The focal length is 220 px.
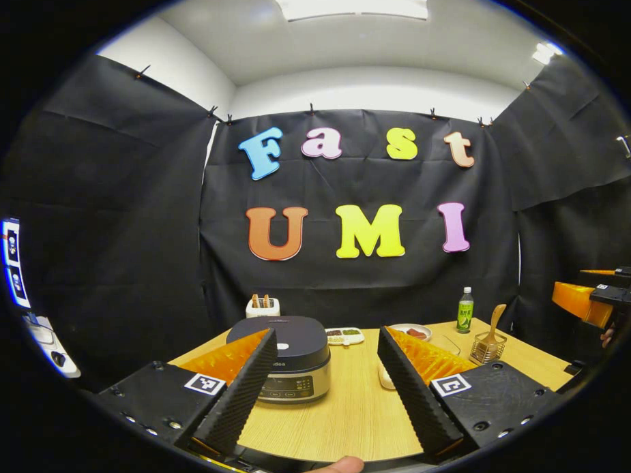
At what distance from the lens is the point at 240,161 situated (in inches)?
43.48

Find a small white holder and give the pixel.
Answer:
(262, 307)

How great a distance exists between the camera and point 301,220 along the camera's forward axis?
1024 mm

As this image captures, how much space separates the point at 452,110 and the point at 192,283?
1.89m

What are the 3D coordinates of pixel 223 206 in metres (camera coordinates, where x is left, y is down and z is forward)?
(0.481, -0.177, 1.051)

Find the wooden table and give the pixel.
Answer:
(351, 405)

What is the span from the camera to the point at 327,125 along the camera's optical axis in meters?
1.08

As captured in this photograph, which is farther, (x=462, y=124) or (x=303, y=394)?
(x=462, y=124)

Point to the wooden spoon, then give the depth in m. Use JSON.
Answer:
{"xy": [495, 317], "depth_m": 0.336}

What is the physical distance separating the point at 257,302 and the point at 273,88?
180.5cm

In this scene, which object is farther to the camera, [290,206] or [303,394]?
[290,206]

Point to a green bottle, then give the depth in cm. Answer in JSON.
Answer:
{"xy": [464, 310], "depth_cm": 60.9}

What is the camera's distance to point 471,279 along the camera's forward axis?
2.768 feet

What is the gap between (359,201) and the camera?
1.02 meters

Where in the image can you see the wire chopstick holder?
(488,347)

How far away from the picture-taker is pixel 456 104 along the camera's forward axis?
0.96 metres

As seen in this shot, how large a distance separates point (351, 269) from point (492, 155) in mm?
1064

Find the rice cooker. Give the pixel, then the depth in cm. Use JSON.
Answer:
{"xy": [291, 362], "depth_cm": 29.9}

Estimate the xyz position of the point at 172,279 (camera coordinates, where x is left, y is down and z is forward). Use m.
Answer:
(0.670, 0.220, 0.839)

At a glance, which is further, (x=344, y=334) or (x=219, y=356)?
(x=344, y=334)

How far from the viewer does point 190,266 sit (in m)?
0.94

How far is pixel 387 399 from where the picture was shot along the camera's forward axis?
1.071 ft

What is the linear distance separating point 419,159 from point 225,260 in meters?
1.15
